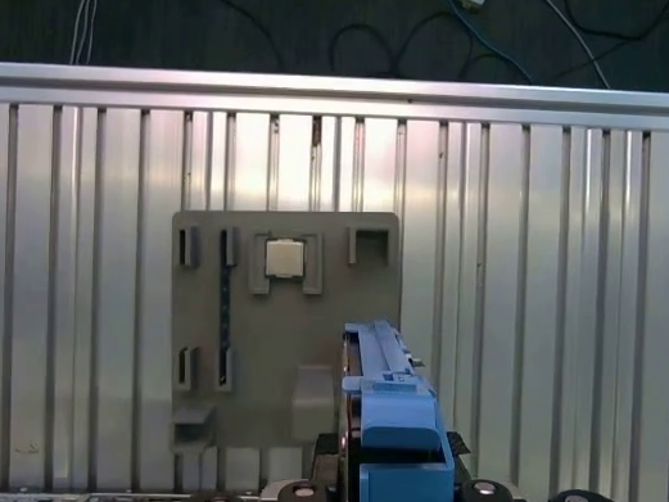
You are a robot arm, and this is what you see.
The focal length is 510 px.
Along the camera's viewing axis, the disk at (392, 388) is 129 millimeters out.
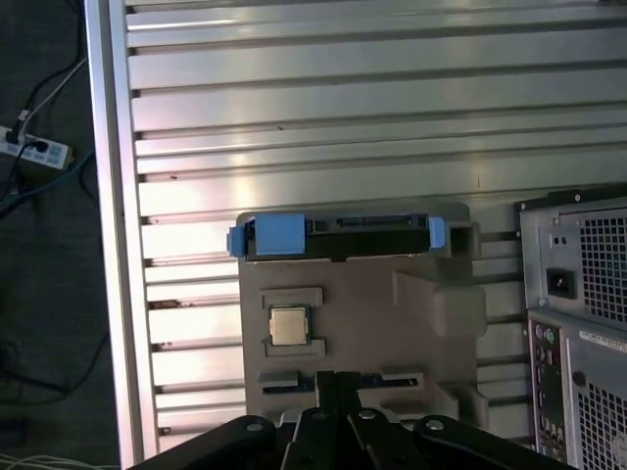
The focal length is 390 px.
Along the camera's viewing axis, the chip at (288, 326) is 345 millimeters out.
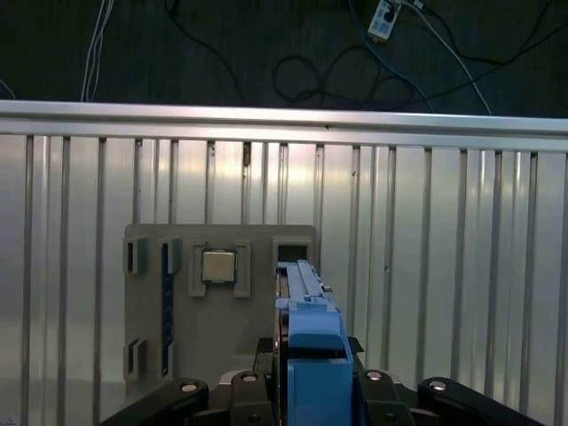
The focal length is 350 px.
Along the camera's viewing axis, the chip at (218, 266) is 366 millimeters out.
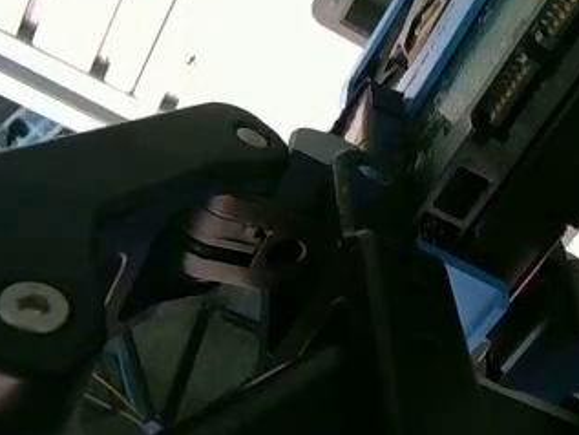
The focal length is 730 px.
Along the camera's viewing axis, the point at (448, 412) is 77 millimeters out.
